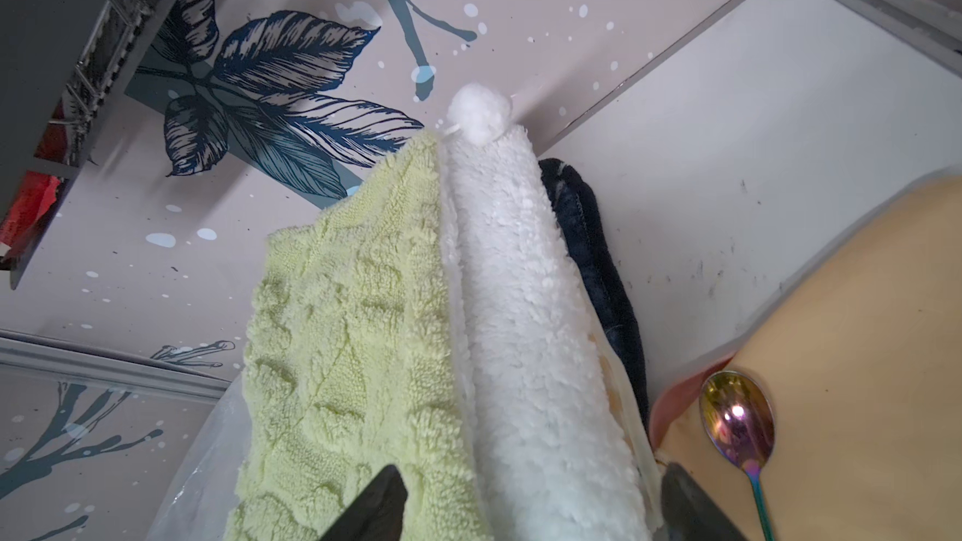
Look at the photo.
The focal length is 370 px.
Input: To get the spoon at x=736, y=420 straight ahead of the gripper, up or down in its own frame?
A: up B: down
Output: B
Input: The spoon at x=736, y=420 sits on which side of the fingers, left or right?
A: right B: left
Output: A
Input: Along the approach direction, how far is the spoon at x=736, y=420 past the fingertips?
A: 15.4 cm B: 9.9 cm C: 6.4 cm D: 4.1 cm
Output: B
